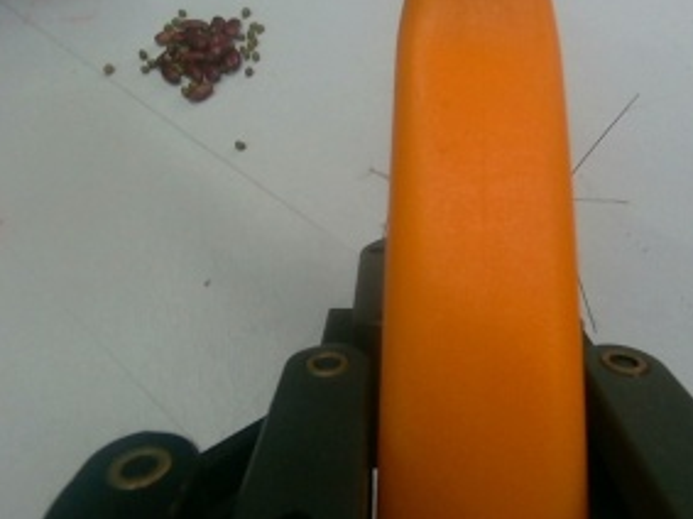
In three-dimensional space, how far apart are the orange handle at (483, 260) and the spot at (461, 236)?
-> 0.4 cm
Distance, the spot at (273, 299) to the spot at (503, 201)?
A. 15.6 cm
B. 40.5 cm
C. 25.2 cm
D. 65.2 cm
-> A
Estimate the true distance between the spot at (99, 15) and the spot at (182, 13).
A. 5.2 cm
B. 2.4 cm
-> A
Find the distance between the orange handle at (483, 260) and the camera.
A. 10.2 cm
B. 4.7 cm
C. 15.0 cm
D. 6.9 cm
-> D
